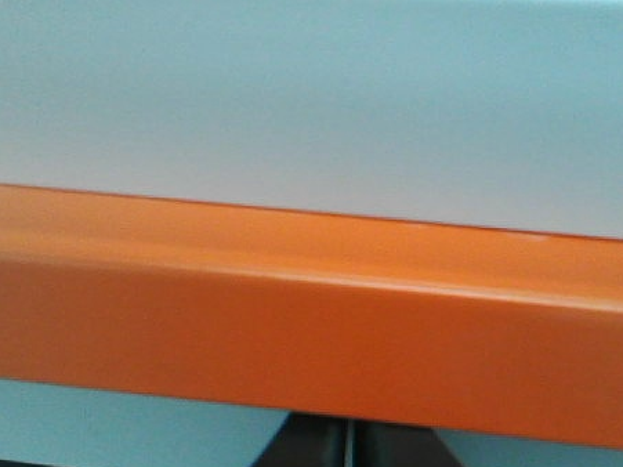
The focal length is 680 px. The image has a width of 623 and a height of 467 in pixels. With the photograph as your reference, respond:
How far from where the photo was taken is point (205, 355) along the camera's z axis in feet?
0.303

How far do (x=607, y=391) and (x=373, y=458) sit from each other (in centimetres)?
3.1

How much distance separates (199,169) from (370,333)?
41 millimetres

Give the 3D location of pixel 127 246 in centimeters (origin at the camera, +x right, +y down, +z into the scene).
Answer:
(-2.5, 0.2, 9.6)

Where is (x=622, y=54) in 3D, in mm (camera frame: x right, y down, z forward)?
(40, -23, 86)

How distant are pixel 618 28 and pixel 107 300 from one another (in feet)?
0.246

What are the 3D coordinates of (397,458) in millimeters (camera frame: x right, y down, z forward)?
(11, 28, 85)

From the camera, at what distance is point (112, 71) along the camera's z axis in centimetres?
10.4

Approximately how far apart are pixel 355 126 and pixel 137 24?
0.112 ft

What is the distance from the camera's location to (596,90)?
89 mm

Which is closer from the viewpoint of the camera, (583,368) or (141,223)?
(583,368)

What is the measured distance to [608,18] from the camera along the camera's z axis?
0.278ft

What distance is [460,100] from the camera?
9.3 cm

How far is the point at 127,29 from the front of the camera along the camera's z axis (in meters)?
0.100

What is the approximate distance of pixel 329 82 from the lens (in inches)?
3.82

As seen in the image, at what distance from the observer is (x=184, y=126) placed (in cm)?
10.6

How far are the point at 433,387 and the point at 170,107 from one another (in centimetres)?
5.6

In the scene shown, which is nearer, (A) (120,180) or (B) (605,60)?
(B) (605,60)

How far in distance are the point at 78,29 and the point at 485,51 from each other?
0.192 feet

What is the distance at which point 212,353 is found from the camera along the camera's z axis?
0.092 m
